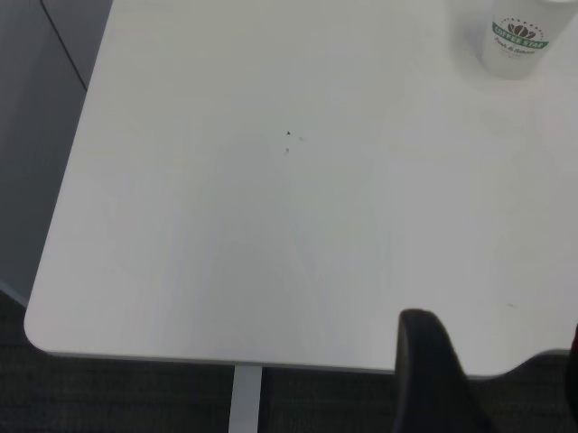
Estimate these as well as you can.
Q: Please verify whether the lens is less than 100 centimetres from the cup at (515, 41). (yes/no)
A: Yes.
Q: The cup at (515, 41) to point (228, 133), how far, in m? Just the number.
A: 0.293
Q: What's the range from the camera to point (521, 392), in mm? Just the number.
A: 1186
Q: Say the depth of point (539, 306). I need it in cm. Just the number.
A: 48.5
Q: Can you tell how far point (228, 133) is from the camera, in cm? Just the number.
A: 56.8
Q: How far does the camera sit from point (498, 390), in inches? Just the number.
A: 46.8
